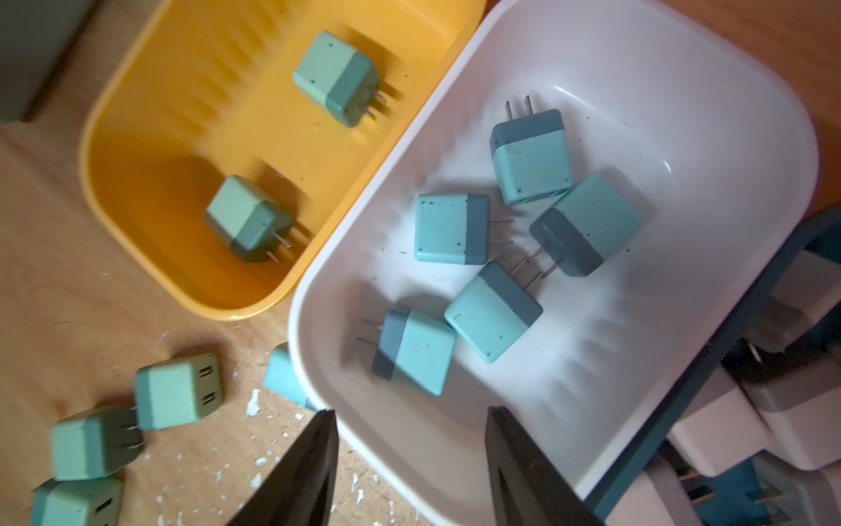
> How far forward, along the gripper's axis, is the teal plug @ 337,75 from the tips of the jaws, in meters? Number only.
0.161
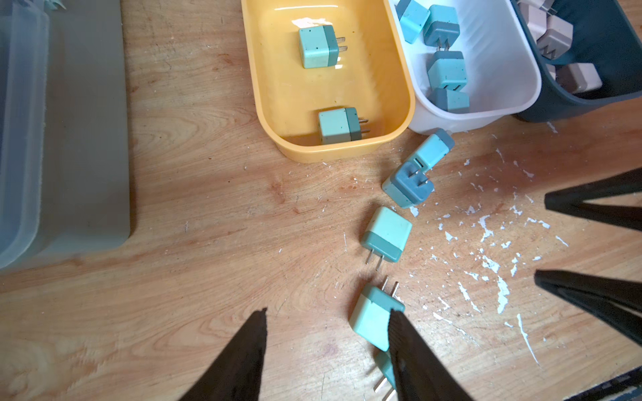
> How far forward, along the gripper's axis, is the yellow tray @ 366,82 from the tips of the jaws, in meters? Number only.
0.277
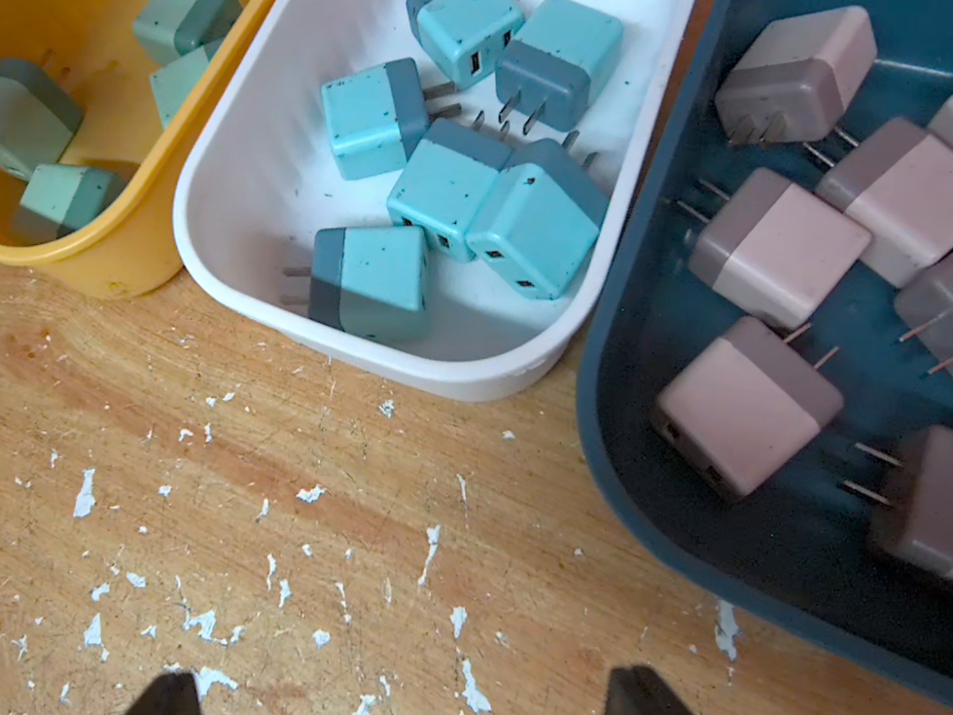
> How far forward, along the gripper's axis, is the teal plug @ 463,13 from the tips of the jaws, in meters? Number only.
0.272
